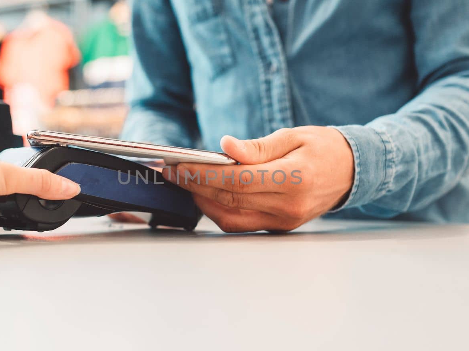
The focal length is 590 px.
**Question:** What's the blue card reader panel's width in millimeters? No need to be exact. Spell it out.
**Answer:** Twenty-two millimetres

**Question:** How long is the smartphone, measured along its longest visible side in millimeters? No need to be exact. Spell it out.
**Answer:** One hundred thirty-eight millimetres

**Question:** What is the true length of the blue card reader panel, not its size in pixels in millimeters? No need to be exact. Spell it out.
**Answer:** Ninety-nine millimetres

